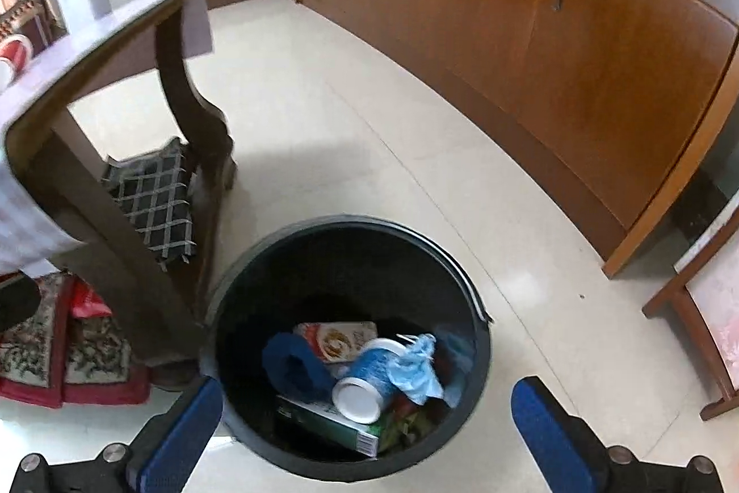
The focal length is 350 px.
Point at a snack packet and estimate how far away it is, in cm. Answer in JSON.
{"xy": [337, 338], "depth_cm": 43.1}
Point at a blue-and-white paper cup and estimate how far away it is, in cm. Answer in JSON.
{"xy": [371, 380], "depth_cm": 34.5}
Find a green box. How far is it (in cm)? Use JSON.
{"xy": [328, 423], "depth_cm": 35.9}
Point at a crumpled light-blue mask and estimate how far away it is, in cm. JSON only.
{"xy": [419, 369], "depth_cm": 35.5}
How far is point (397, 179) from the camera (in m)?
0.723
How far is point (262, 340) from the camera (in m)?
0.372
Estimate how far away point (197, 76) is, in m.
1.089
